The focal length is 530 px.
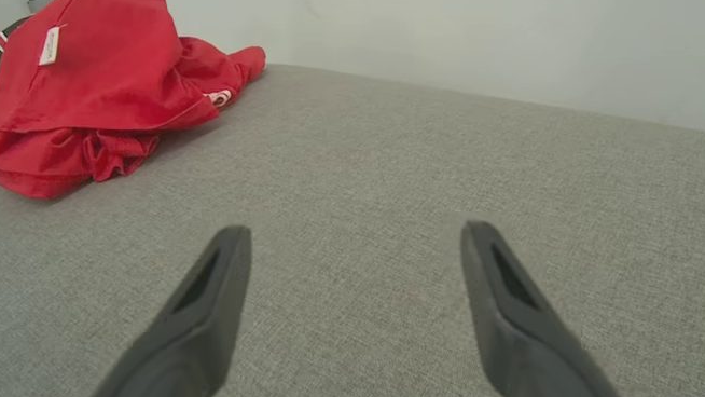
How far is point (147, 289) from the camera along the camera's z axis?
28.8 cm

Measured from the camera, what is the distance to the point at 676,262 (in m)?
0.235

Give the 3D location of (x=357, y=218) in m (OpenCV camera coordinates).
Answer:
(0.004, 0.011, 0.301)

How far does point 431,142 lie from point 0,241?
0.991 feet

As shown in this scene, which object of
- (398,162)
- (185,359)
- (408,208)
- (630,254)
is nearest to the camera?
(185,359)

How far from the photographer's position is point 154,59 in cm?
42.0

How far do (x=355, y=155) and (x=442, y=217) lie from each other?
9.6 centimetres

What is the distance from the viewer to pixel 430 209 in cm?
29.7

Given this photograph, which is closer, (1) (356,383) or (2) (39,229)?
(1) (356,383)

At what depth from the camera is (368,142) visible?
1.239ft

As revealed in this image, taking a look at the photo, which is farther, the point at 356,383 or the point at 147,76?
the point at 147,76

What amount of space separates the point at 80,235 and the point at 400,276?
21.7 cm

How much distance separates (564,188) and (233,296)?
0.249 metres

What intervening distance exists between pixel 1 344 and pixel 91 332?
0.182 ft

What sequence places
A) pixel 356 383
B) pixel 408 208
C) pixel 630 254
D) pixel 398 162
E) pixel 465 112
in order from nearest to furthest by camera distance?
pixel 356 383
pixel 630 254
pixel 408 208
pixel 398 162
pixel 465 112

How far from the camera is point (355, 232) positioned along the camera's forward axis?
0.291 meters

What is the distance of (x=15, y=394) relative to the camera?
0.835 feet

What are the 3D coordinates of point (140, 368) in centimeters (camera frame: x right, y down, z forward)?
(-3.0, 2.5, 7.6)

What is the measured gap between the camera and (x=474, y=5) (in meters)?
0.590

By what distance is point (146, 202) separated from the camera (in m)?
0.359

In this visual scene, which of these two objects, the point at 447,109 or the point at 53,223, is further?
the point at 447,109

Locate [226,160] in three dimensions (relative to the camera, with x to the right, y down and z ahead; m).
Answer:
(-0.089, -0.028, 0.388)

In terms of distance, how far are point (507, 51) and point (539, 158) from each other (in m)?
0.300
